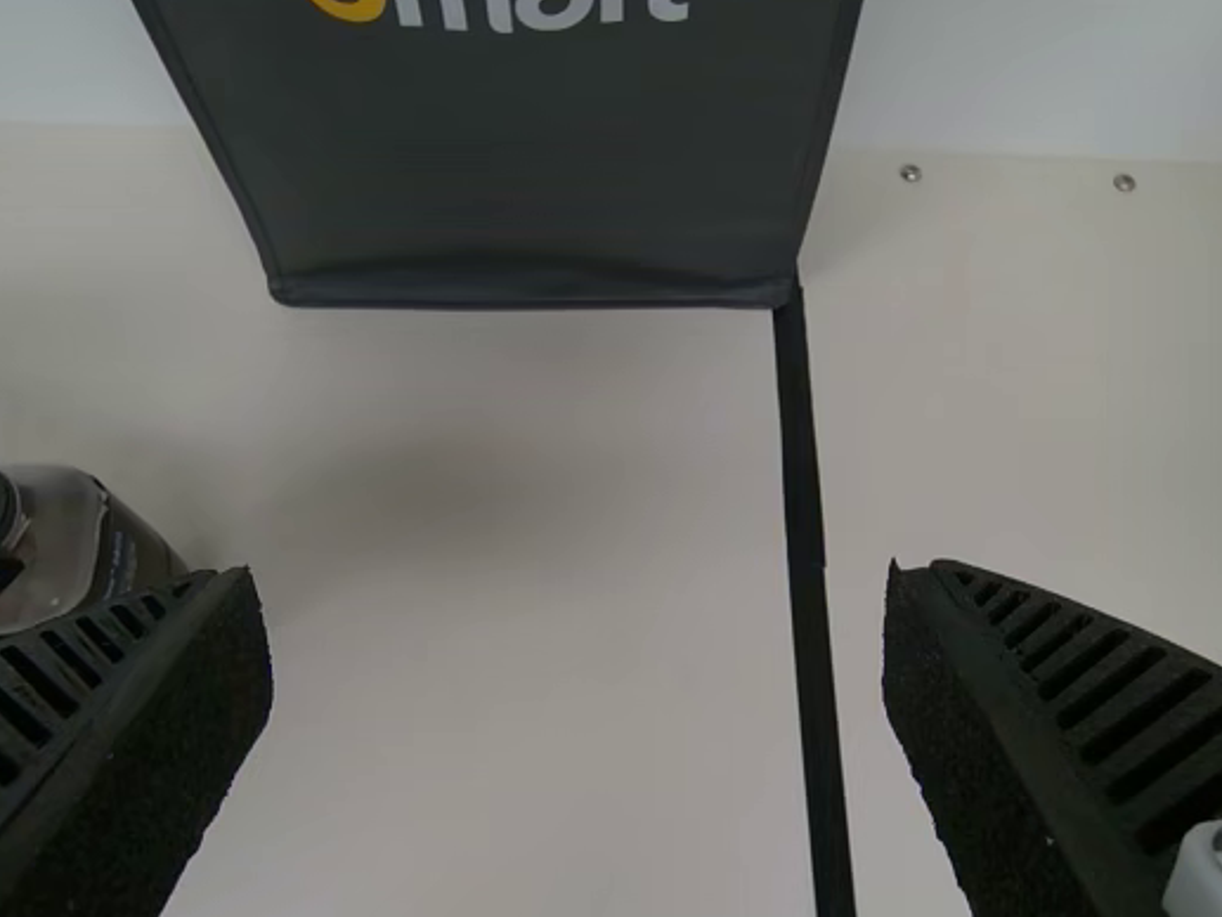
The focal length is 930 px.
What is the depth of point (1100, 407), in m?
0.52
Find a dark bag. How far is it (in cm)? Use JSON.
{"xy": [438, 135], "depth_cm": 41.5}
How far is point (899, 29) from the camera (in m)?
0.52
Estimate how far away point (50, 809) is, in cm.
7.3
